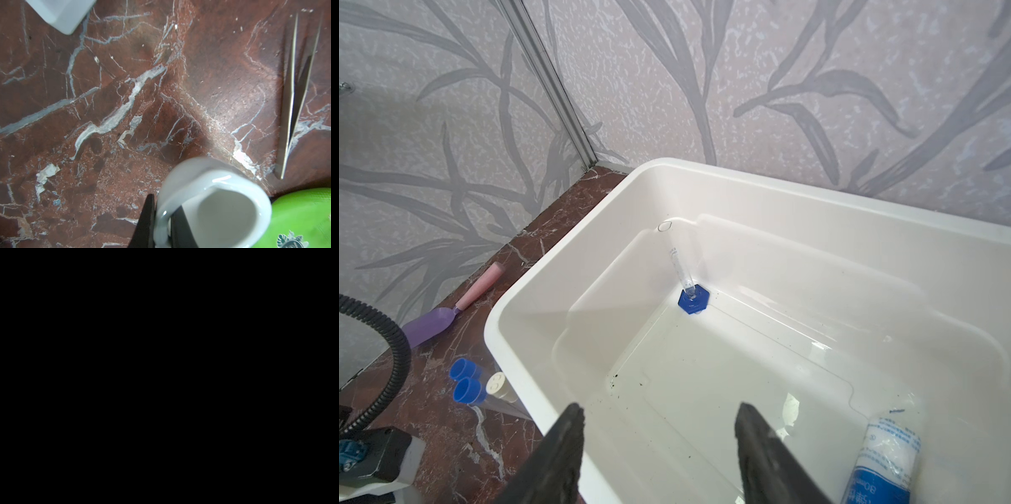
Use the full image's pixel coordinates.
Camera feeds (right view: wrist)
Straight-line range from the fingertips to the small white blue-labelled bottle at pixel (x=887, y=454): 23.8 cm.
